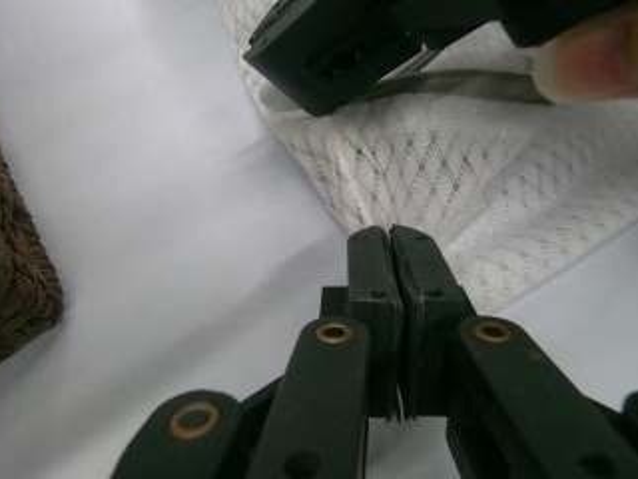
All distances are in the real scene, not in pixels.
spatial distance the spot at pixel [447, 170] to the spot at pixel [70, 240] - 103 mm
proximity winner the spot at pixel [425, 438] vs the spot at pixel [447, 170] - the spot at pixel [425, 438]
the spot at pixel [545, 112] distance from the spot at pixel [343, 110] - 66 mm
